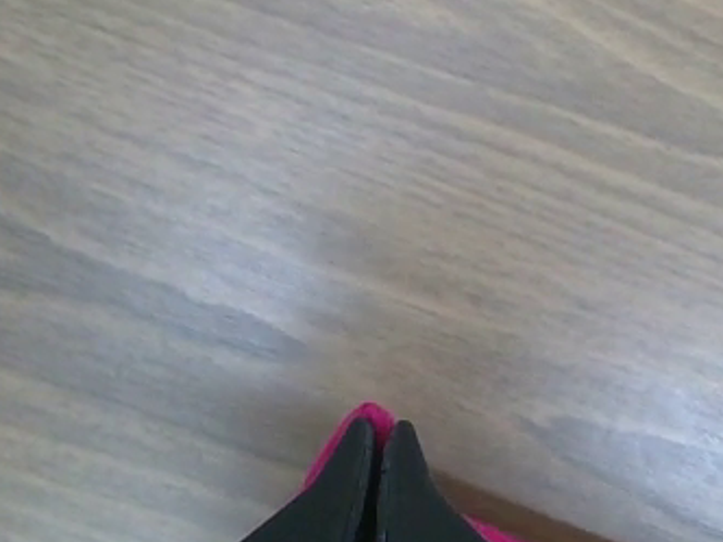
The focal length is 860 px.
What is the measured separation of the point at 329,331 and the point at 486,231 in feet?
0.129

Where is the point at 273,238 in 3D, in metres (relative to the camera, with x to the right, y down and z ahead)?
(-0.018, -0.007, 0.181)

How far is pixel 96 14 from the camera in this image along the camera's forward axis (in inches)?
7.14

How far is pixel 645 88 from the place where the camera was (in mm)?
179

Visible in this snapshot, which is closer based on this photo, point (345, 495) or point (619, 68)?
point (345, 495)

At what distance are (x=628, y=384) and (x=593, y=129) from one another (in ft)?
0.179

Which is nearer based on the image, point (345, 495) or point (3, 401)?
point (345, 495)

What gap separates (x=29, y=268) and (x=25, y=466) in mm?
42

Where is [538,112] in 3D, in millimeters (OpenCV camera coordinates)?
(37, -33, 179)

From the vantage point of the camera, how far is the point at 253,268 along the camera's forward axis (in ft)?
0.594

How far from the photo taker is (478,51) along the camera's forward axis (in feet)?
0.589

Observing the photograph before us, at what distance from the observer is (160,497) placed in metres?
0.182

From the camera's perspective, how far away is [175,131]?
0.181 metres

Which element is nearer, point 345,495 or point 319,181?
point 345,495

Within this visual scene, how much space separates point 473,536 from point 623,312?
0.101m

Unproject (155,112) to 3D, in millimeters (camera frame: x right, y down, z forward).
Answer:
(-42, -32, 181)

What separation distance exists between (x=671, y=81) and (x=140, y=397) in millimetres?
130

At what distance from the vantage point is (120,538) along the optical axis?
7.17 inches

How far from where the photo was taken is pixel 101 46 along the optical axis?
0.181 meters

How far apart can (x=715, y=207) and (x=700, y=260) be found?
0.038 ft

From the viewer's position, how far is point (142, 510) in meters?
0.182
